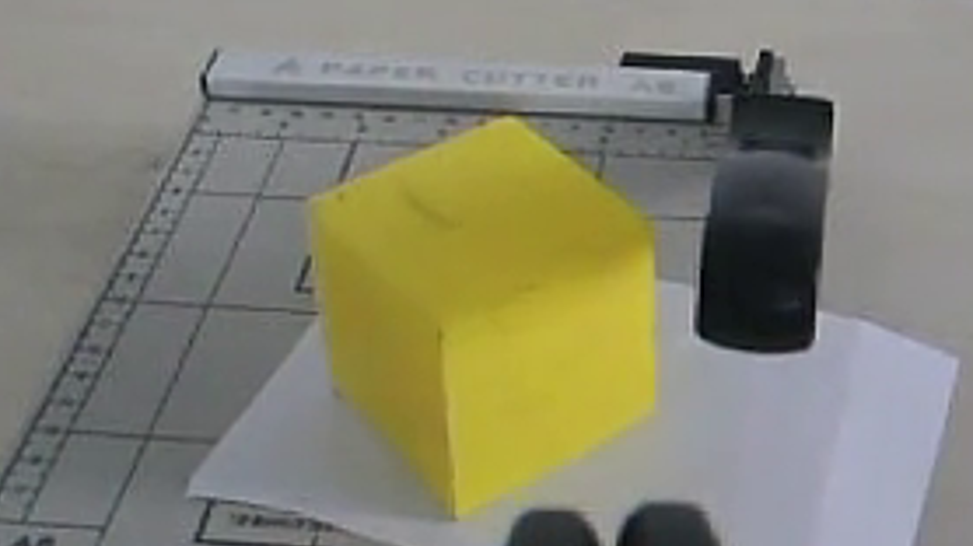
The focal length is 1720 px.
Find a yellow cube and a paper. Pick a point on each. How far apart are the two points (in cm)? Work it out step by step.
Yellow cube: at (481, 267), depth ≈ 40.2 cm
Paper: at (810, 449), depth ≈ 43.5 cm
Gap across the image ≈ 9.4 cm
Depth gap = 43.5 − 40.2 = 3.3 cm
Distance = √(gap across the image² + depth gap²) = √(9.4² + 3.3²) = 10.0 cm
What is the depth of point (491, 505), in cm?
42.0
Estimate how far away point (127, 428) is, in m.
0.445
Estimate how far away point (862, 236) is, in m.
0.563
